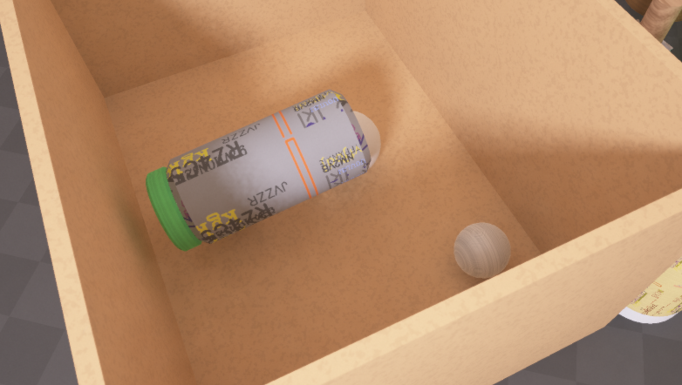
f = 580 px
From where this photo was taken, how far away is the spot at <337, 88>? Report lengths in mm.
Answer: That's 566 millimeters.
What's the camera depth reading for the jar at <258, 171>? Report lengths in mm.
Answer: The jar at <258, 171> sits about 386 millimeters away.
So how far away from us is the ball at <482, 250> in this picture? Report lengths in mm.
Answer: Close to 426 millimeters.
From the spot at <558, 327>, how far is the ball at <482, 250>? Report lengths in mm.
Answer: I get 96 millimeters.
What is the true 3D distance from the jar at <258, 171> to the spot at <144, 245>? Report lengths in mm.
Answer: Roughly 118 millimeters in a straight line.
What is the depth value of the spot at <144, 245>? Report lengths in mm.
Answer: 437 millimeters.
